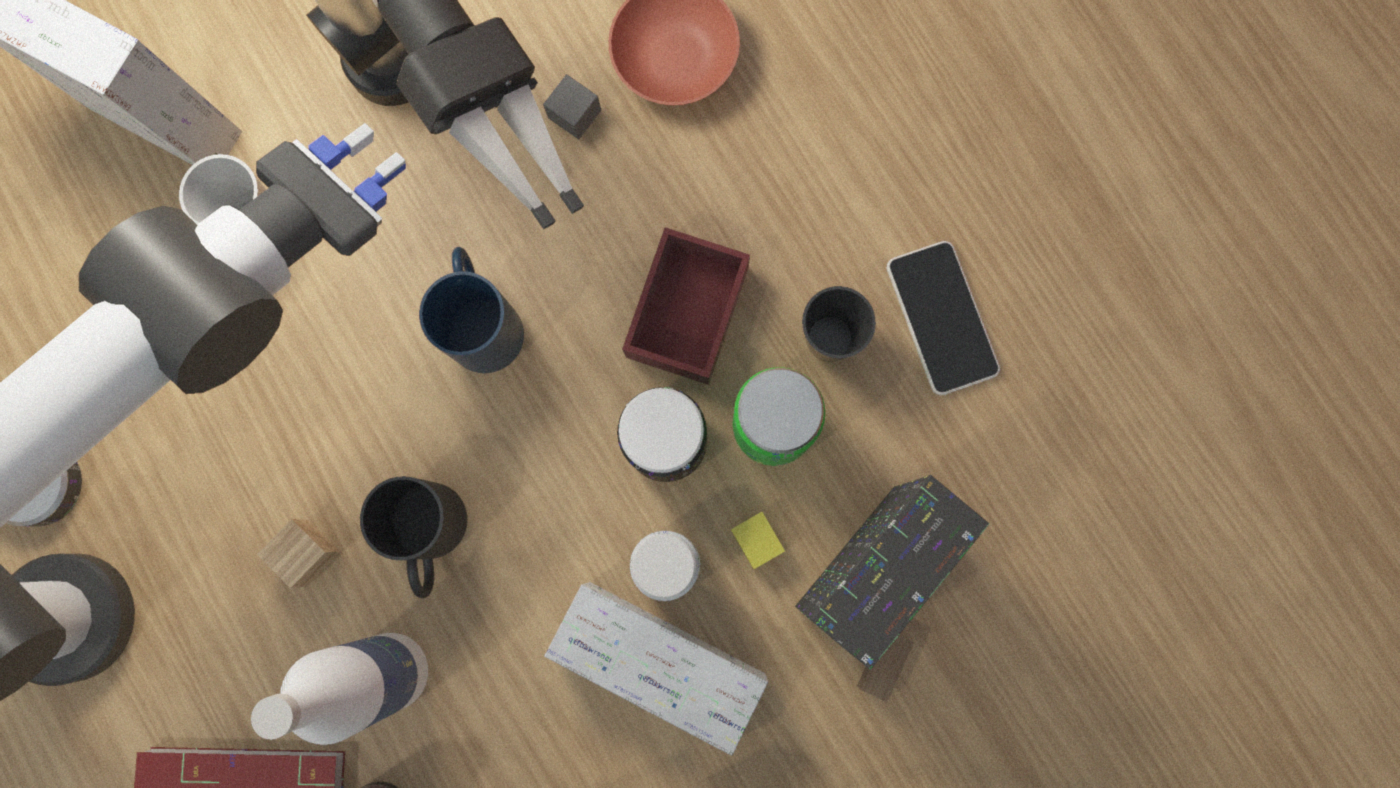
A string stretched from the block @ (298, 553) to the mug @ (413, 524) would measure 11.1 cm.
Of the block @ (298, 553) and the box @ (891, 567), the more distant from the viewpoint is the block.
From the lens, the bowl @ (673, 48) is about 119.8 cm away.
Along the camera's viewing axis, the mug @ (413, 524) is 113.6 cm out.
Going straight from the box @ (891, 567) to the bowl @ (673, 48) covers 60.1 cm.
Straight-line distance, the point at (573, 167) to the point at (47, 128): 55.8 cm.
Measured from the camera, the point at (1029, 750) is 110.3 cm away.
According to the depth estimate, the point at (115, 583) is 111.1 cm from the camera.
